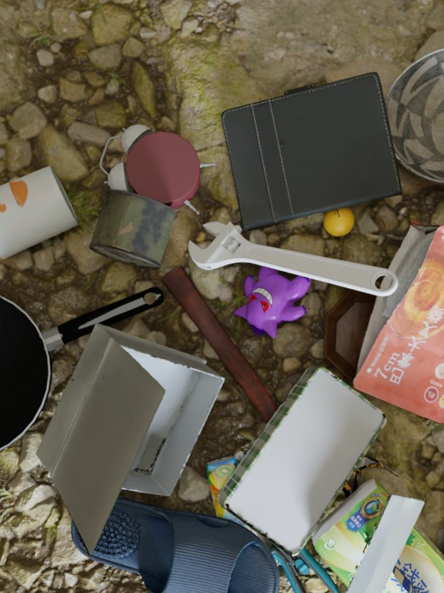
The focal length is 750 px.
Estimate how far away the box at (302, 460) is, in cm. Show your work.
Edge pixels: (350, 386), (254, 530)
Actual size ~ 20.7 cm
Apparent size = sqrt((350 - 254)**2 + (530 - 386)**2) = 173 px
Distance from the camera = focal length * actual size / apparent size = 750 * 20.7 / 173 = 89.7 cm
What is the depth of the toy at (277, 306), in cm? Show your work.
Edge pixels: (278, 271), (258, 334)
Actual size ~ 8.2 cm
Apparent size = sqrt((278 - 258)**2 + (334 - 271)**2) = 66 px
Distance from the camera = focal length * actual size / apparent size = 750 * 8.2 / 66 = 93.2 cm
